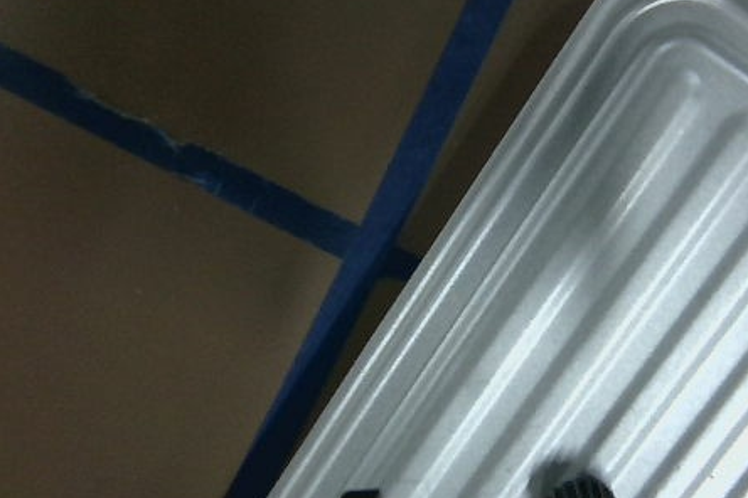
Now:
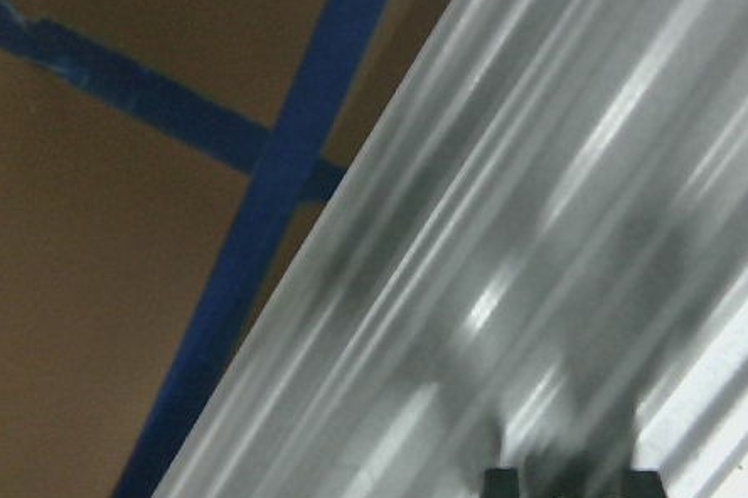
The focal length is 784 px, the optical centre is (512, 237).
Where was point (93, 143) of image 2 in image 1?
[222, 235]
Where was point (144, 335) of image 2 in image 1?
[253, 381]
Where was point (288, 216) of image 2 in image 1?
[370, 288]
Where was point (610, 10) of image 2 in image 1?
[612, 140]
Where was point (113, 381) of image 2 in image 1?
[226, 417]
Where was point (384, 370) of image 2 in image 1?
[441, 405]
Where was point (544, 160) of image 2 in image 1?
[564, 246]
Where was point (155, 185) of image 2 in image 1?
[268, 266]
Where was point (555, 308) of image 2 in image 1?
[571, 356]
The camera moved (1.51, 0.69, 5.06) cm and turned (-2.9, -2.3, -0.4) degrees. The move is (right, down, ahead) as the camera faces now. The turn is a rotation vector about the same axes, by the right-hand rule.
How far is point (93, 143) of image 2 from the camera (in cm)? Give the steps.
In image 1: (222, 235)
Lens distortion: small
Without the rotation = (222, 235) rotated by (2.9, 2.3, 0.4) degrees = (257, 194)
Disparity in x = 257 - 93 = 164 px
Pixels from centre = 257 - 512 = -255 px
Depth = (focal length × move right - pixels from centre × move ahead) / disparity = (784 × 1.51 - (-255) × 5.06) / 164 = (1183.84 - (-1290.3)) / 164 = 2474.14 / 164 = 15.1 cm
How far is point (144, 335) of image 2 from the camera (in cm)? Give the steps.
In image 1: (253, 381)
Lens distortion: small
Without the rotation = (253, 381) rotated by (2.9, 2.3, 0.4) degrees = (289, 337)
Disparity in x = 289 - 144 = 145 px
Pixels from centre = 289 - 512 = -223 px
Depth = (focal length × move right - pixels from centre × move ahead) / disparity = (784 × 1.51 - (-223) × 5.06) / 145 = (1183.84 - (-1128.38)) / 145 = 2312.22 / 145 = 15.9 cm
